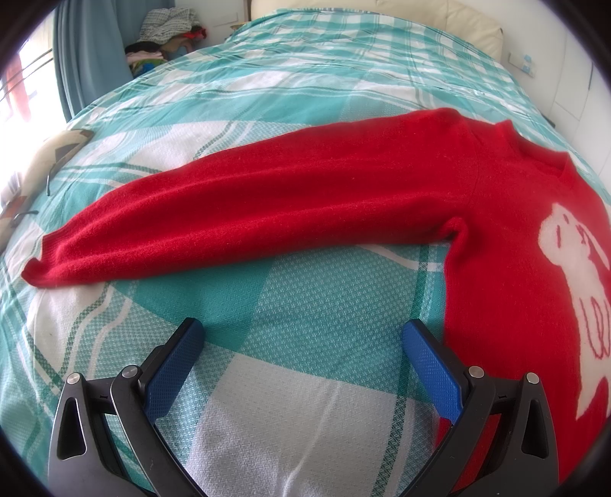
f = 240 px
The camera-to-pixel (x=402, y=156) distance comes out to 0.146 m.
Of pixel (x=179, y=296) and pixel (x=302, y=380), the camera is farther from pixel (x=179, y=296).
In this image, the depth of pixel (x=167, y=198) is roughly 0.125 m.
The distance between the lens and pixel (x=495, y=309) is 0.083 m.
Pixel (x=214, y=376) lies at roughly 0.081 m from the camera.
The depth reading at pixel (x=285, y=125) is 0.174 m.
